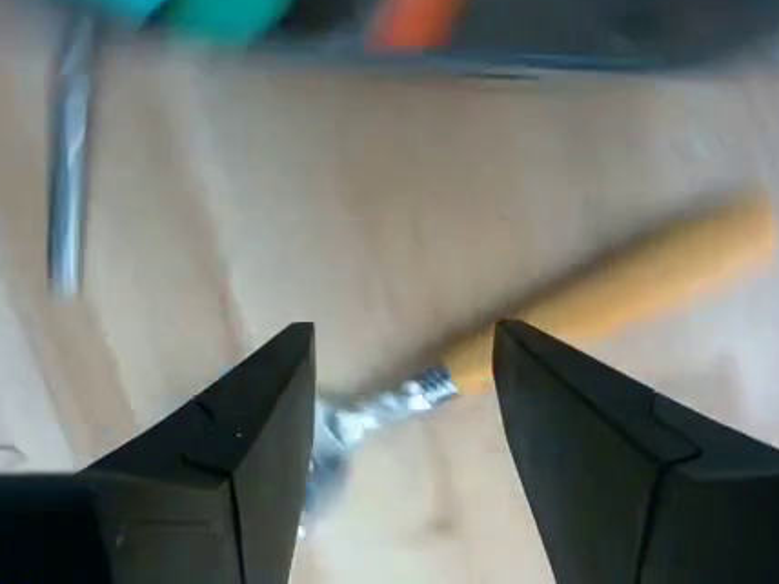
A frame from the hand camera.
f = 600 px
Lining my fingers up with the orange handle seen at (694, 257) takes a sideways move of 8.0 centimetres to the right.
